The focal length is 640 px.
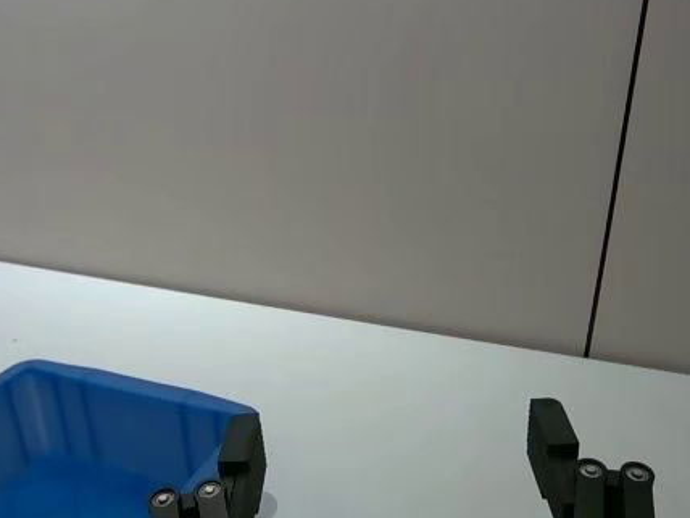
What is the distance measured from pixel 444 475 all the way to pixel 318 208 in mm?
283

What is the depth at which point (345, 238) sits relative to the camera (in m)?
0.61

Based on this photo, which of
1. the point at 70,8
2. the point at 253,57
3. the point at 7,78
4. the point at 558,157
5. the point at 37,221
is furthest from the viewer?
the point at 37,221

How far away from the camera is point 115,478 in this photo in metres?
0.42

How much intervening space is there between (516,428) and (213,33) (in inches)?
16.93

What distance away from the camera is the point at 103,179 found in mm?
682

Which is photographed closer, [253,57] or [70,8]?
[253,57]

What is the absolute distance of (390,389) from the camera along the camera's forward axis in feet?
1.71

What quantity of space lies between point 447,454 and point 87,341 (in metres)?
0.35

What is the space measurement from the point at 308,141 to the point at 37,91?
0.30 meters

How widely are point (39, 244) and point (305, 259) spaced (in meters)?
0.34

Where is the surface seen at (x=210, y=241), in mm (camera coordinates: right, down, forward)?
(-139, -18, 667)

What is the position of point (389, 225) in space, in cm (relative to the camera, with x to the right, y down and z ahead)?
(4.2, -3.1, 59.0)

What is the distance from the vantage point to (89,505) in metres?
0.40

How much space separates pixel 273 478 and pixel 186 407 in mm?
85

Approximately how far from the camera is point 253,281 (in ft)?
2.19

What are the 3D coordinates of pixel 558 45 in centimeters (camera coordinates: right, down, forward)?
(16.5, -16.4, 48.2)

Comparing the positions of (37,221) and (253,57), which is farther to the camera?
(37,221)

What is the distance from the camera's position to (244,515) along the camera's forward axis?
0.473 feet

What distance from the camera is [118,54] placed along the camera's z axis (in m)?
0.63

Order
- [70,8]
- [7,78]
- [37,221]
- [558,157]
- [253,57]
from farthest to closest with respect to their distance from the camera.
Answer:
[37,221]
[7,78]
[70,8]
[253,57]
[558,157]

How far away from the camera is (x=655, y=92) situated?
18.44 inches

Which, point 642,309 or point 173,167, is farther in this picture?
point 173,167
